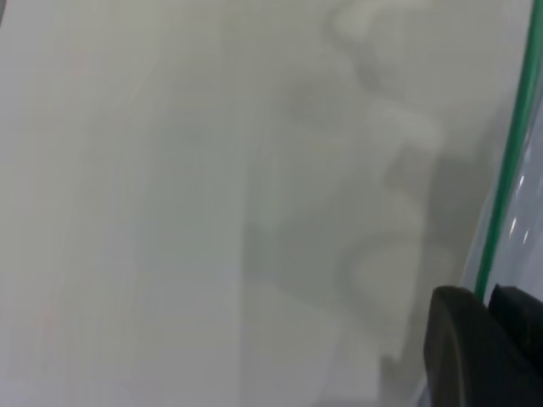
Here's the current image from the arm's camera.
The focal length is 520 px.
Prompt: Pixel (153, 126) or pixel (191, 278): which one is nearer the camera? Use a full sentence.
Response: Looking at pixel (153, 126) and pixel (191, 278), what sits nearer the lens is pixel (191, 278).

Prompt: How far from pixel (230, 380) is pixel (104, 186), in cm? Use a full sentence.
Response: Pixel (104, 186) and pixel (230, 380) sit about 14 centimeters from each other.

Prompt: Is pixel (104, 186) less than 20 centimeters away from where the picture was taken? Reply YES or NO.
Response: NO

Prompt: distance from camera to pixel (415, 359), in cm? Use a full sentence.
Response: The camera's distance to pixel (415, 359) comes out to 23 centimeters.

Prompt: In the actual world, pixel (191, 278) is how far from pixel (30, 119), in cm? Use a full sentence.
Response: The distance separating pixel (191, 278) and pixel (30, 119) is roughly 16 centimeters.

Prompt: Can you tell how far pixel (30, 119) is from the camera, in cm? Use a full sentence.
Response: The camera is separated from pixel (30, 119) by 34 centimeters.

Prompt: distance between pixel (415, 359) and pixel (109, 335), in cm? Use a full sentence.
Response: The Euclidean distance from pixel (415, 359) to pixel (109, 335) measures 15 centimeters.

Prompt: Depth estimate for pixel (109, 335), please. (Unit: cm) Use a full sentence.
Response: Relative to the camera, pixel (109, 335) sits at a depth of 27 centimeters.

